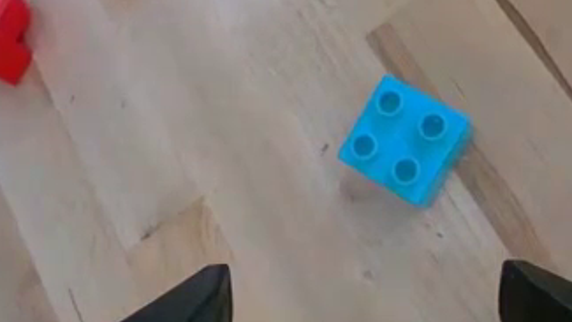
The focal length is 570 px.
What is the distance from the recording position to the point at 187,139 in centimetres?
24.0

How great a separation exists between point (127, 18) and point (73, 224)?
0.094m

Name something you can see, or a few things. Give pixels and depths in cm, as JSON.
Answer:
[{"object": "small blue four-stud block", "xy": [403, 143], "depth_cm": 18.2}]

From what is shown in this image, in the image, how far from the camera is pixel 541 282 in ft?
0.293

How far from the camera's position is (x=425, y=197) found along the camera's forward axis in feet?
0.592

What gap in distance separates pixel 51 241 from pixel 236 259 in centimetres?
9.5

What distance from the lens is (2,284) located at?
0.272 metres

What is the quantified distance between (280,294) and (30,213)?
13.1 centimetres

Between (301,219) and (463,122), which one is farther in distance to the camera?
(301,219)

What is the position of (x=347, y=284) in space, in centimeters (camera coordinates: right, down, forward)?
(2.2, 4.5, 20.4)

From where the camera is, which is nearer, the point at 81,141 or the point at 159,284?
the point at 159,284

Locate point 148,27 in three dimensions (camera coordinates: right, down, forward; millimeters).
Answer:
(-59, -57, 256)

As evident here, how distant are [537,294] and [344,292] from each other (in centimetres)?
12.2

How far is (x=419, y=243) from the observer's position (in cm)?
19.5

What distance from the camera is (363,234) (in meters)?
0.204

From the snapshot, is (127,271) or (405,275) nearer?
(405,275)

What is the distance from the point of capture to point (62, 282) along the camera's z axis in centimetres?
25.7

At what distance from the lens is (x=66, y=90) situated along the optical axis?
0.888 feet
